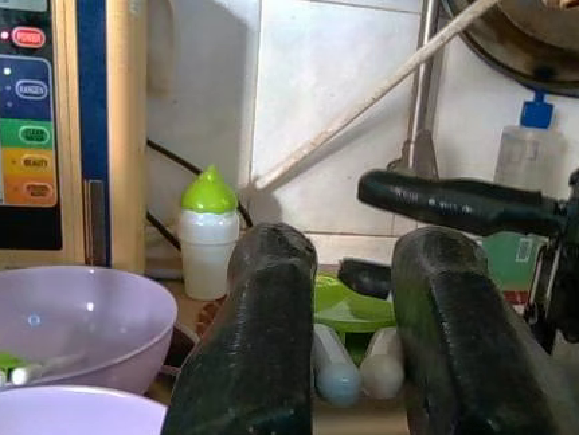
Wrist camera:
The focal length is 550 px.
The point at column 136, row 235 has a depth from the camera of 41.9 cm.
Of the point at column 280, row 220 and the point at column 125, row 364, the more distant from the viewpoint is the point at column 280, row 220.
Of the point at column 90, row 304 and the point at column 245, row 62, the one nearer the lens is the point at column 90, row 304.
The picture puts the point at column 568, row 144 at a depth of 61.0 cm.
